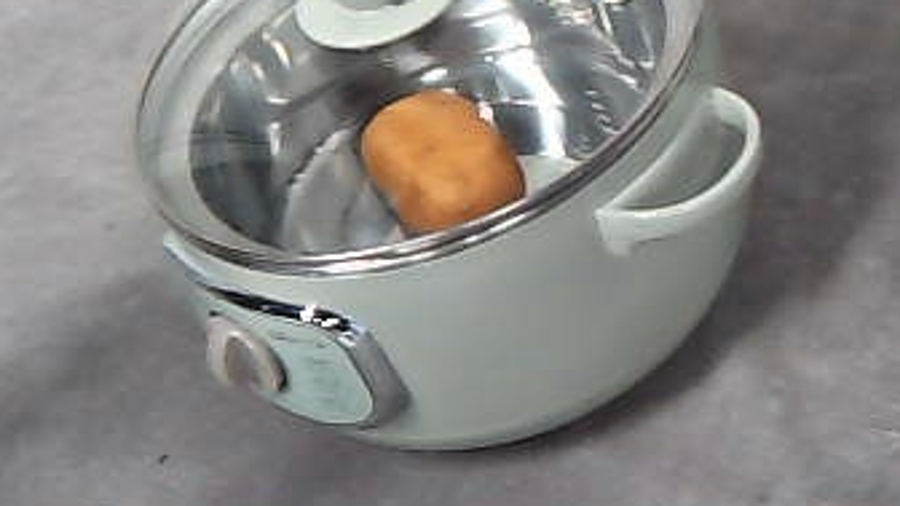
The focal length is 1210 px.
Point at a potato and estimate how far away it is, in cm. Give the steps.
Pixel: (443, 167)
Edge pixels: (379, 188), (494, 131)
Size in pixels = √((494 - 379)² + (188 - 131)²) = 128 px
Actual size ≈ 5.6 cm
Depth = focal length × actual size / size in pixels = 1210 × 5.6 / 128 = 52.9 cm
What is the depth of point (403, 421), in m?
0.47
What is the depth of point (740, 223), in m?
0.48
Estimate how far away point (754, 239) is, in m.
0.56
